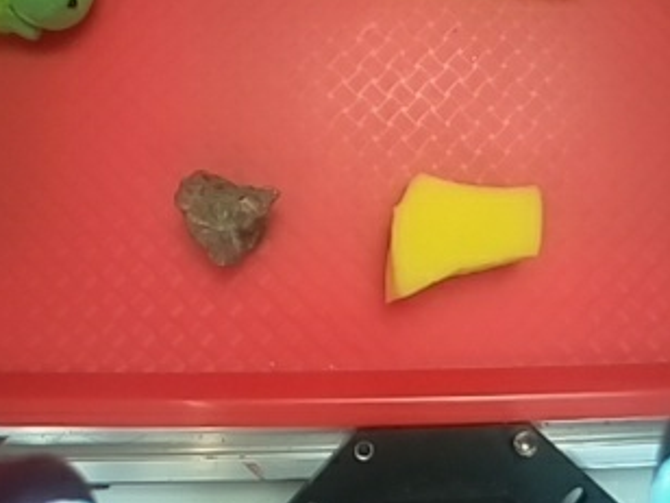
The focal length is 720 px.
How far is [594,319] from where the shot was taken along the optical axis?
0.275 m

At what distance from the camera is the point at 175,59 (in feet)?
0.948

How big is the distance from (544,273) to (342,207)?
8.3 centimetres

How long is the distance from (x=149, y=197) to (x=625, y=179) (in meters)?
0.189

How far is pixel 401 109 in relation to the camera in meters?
0.283

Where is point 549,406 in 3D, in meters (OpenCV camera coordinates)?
(0.079, 0.057, 0.262)

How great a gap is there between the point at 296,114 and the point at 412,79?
0.048m

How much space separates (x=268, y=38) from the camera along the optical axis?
0.287 metres

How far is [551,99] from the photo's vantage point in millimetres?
279

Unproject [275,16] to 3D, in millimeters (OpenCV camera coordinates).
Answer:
(-25, -94, 287)

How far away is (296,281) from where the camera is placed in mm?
284

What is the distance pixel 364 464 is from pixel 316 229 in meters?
0.090

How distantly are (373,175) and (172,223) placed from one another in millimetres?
81

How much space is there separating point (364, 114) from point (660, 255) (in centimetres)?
13.0

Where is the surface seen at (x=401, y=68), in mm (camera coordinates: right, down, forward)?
(26, -73, 283)

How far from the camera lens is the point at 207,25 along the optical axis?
288 millimetres

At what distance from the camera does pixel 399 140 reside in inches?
11.11

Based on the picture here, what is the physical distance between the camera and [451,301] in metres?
0.279
